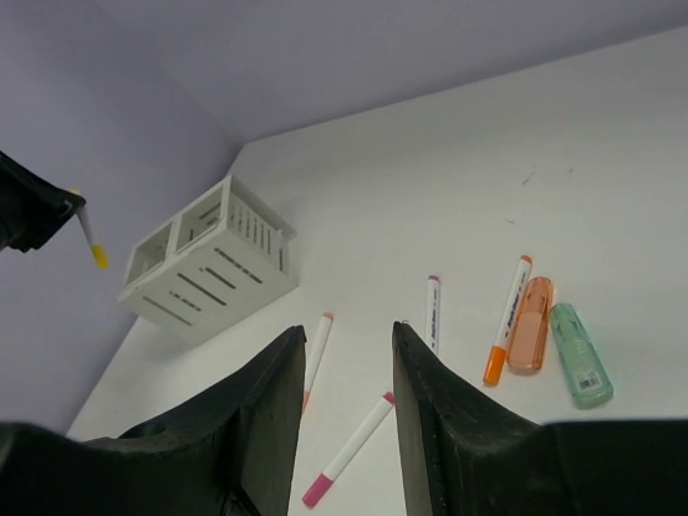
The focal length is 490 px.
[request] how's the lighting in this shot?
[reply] fairly dim and greyish
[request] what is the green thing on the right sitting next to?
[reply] it's next to the orange, rounded item on the table.
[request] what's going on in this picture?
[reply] a gripper's dark fingers are over a white table with several markers, an orange item and a green item on it, plus a white slotted container, while another dark gripper on the left holds a white and yellow marker.
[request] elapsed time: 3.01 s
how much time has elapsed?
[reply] 3.01 s
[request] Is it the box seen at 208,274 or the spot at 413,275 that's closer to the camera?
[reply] the spot at 413,275
